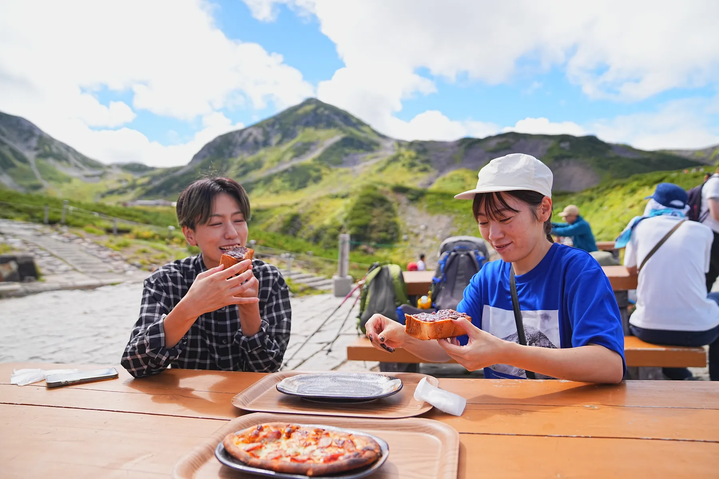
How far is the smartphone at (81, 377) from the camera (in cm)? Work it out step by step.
Opposite edges: (45, 381), (117, 373)
Actual size across the line of sight ~ 32.8 cm
Size in the image = sqrt((117 - 45)**2 + (381 - 373)**2) = 72 px
Focal length ~ 430 px
Depth = focal length * actual size / size in the image = 430 * 32.8 / 72 = 195.9 cm
